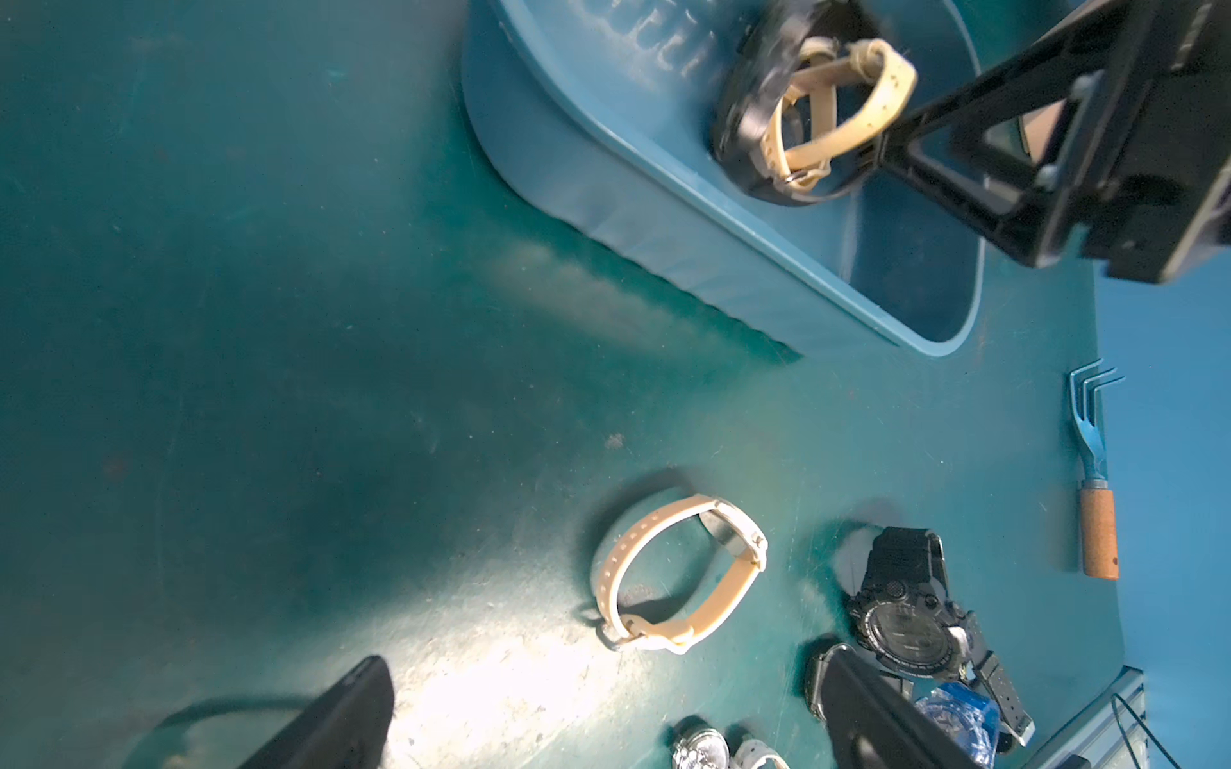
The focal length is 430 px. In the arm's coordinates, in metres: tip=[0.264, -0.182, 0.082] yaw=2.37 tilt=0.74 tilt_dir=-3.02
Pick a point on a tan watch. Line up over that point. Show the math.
Tan watch: at (630, 631)
Going straight down, the gripper lands at: (513, 573)
Gap right in the image ~ 0.043 m
Gap up in the image ~ -0.024 m
Image right, in the arm's axes = (cos(yaw), sin(yaw)) = (cos(2.37), sin(2.37)) = (-0.717, 0.697)
Image up, in the arm's axes = (-sin(yaw), cos(yaw)) = (-0.697, -0.717)
Move = gap right * image right + gap up * image up = 0.043 * (-0.717, 0.697) + (-0.024) * (-0.697, -0.717) = (-0.014, 0.047) m
New position = tip + move = (0.264, -0.182) + (-0.014, 0.047) = (0.250, -0.135) m
Distance to move = sqrt((-0.014)**2 + 0.047**2) = 0.049 m
Lined up to begin with (within 0.02 m)? 0.049 >= 0.02, so no
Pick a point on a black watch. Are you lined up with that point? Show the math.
Black watch: at (921, 636)
Going straight down, the gripper lands at: (513, 573)
Gap right in the image ~ 0.203 m
Gap up in the image ~ -0.049 m
Image right, in the arm's axes = (cos(yaw), sin(yaw)) = (cos(2.37), sin(2.37)) = (-0.717, 0.697)
Image up, in the arm's axes = (-sin(yaw), cos(yaw)) = (-0.697, -0.717)
Move = gap right * image right + gap up * image up = 0.203 * (-0.717, 0.697) + (-0.049) * (-0.697, -0.717) = (-0.111, 0.177) m
New position = tip + move = (0.264, -0.182) + (-0.111, 0.177) = (0.153, -0.005) m
Distance to move = sqrt((-0.111)**2 + 0.177**2) = 0.209 m
Lined up (within 0.02 m)? 0.209 >= 0.02, so no
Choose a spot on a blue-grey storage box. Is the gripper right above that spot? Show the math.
Blue-grey storage box: at (801, 265)
Going straight down, the gripper lands at: (513, 573)
Gap right in the image ~ 0.073 m
Gap up in the image ~ 0.097 m
Image right, in the arm's axes = (cos(yaw), sin(yaw)) = (cos(2.37), sin(2.37)) = (-0.717, 0.697)
Image up, in the arm's axes = (-sin(yaw), cos(yaw)) = (-0.697, -0.717)
Move = gap right * image right + gap up * image up = 0.073 * (-0.717, 0.697) + 0.097 * (-0.697, -0.717) = (-0.120, -0.019) m
New position = tip + move = (0.264, -0.182) + (-0.120, -0.019) = (0.144, -0.201) m
Distance to move = sqrt((-0.120)**2 + (-0.019)**2) = 0.121 m
Lined up (within 0.02 m)? 0.121 >= 0.02, so no
